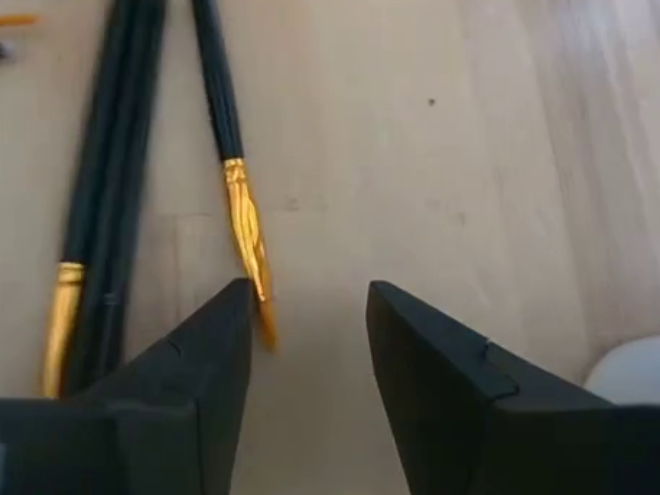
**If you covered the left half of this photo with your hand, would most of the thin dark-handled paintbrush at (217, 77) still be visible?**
no

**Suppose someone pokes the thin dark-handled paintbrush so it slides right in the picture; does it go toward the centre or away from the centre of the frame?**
toward the centre

